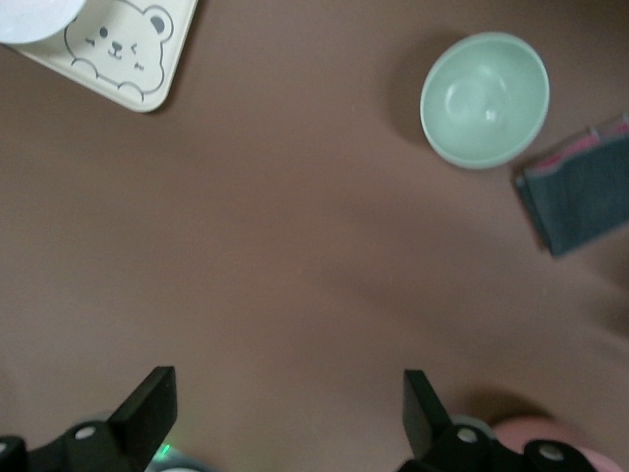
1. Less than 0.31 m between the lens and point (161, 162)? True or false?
false
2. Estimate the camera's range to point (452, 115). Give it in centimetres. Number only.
41.5
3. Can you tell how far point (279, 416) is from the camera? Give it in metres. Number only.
0.598
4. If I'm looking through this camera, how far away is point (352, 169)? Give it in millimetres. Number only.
456
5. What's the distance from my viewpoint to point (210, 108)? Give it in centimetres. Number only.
44.6
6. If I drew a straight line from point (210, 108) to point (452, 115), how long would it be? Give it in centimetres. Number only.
27.1
